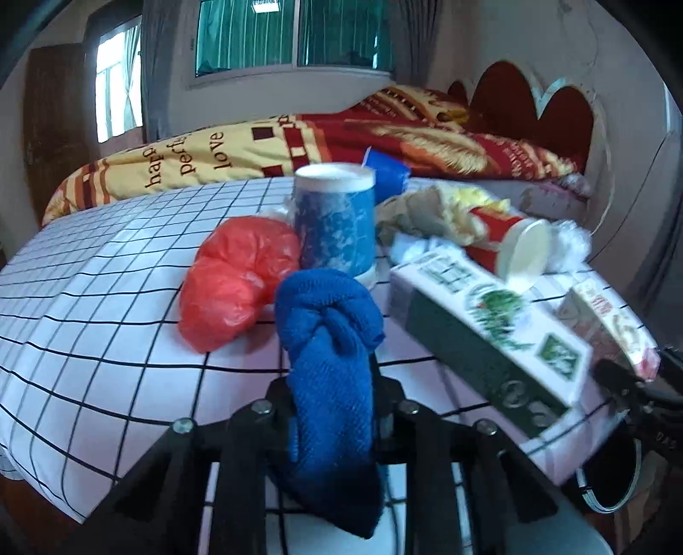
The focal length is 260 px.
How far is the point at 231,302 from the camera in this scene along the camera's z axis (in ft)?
0.430

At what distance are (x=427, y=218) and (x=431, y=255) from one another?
4.8 centimetres

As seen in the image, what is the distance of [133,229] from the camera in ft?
0.974

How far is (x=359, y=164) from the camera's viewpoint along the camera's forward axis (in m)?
0.493

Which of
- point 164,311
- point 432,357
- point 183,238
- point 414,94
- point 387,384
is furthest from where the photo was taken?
point 414,94

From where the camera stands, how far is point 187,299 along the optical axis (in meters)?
0.128

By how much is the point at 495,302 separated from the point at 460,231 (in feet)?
0.287

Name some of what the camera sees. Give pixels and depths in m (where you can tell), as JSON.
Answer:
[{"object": "crumpled red plastic bag", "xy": [239, 281], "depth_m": 0.138}, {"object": "nut milk carton", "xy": [610, 320]}, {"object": "red paper cup", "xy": [507, 245], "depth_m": 0.167}, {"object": "blue knitted cloth", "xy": [328, 341], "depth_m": 0.101}, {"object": "green milk carton", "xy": [490, 337], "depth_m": 0.107}, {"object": "bench", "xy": [106, 324]}]

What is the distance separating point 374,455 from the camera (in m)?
0.072

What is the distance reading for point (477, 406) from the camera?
11.6 centimetres

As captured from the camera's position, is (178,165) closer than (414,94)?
Yes

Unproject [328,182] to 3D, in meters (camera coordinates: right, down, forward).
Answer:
(-0.004, -0.065, 0.149)

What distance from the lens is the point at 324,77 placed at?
144.0 cm

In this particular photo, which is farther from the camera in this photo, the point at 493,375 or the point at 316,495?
the point at 493,375

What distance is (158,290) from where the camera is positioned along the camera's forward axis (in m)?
0.189

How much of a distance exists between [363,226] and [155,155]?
57.8 centimetres

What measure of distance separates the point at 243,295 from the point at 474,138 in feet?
2.398

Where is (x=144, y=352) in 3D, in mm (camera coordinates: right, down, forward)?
(-127, 41, 138)
